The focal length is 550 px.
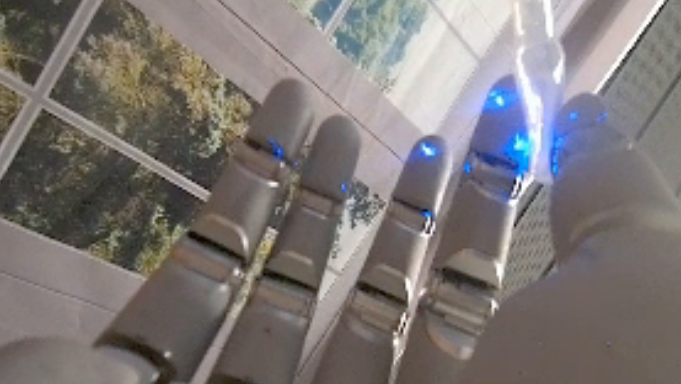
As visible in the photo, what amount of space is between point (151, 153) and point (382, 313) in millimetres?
541

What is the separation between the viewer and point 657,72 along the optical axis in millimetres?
1588

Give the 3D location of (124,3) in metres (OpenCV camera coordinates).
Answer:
(-0.196, -0.155, 0.580)

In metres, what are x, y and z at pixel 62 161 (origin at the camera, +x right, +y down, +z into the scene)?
(-0.268, -0.021, 0.595)

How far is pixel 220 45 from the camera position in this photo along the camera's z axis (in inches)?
24.61

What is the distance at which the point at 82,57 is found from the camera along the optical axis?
57.8cm

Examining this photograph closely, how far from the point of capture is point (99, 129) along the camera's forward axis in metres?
0.60

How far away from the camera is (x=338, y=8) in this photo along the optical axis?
0.66m

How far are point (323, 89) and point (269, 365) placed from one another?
0.59 m

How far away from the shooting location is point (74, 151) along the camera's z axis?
23.54 inches

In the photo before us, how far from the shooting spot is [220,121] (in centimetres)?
65.0

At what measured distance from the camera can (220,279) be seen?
11.7 centimetres

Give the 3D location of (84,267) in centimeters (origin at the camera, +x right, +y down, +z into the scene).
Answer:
(-27.3, 8.1, 63.4)

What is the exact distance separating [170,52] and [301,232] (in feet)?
1.66

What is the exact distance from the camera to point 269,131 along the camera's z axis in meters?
0.15

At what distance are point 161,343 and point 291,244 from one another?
0.161 ft

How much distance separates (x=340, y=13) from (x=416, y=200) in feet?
1.79

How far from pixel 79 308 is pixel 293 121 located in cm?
58.3
